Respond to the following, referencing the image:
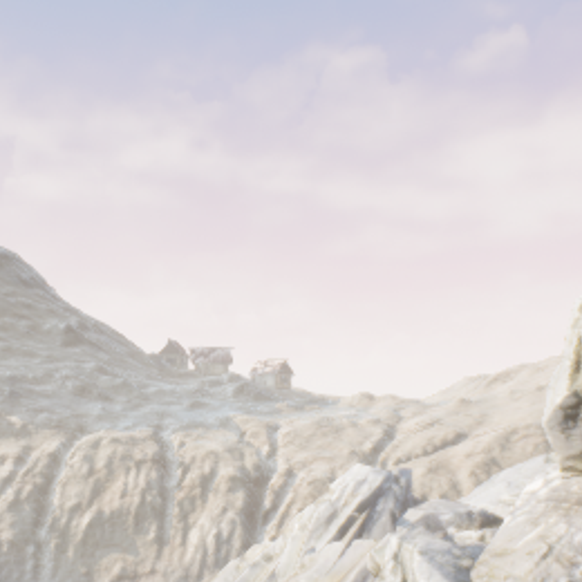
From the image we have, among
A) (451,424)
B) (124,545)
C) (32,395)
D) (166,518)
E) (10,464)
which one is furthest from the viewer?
(32,395)

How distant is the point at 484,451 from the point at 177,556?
24308 millimetres

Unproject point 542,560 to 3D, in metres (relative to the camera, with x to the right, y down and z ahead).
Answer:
(9.82, 11.16, 32.12)

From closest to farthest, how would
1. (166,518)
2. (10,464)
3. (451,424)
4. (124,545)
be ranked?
(124,545), (166,518), (10,464), (451,424)

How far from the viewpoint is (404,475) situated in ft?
138

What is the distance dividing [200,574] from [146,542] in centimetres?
506

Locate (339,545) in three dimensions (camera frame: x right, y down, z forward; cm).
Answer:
(224, 1405, 4053)

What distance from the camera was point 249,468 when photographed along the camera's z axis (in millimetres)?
59348

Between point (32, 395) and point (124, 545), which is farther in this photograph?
point (32, 395)

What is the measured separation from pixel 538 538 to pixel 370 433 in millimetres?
34860

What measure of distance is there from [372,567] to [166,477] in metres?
25.2

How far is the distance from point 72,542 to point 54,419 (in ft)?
77.3

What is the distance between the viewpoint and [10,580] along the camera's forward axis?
4266cm

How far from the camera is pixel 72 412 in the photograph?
72.2m

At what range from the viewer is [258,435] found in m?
68.6

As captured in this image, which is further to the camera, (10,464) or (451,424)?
(451,424)

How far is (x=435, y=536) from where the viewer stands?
37.7 meters

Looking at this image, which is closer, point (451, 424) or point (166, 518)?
point (166, 518)

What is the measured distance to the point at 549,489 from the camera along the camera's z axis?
36.7 meters

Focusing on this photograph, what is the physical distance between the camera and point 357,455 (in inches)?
2437

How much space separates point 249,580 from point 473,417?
104 feet

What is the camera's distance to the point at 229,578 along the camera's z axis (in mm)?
44768

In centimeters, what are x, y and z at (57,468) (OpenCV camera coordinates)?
(-2018, 1538, 5824)
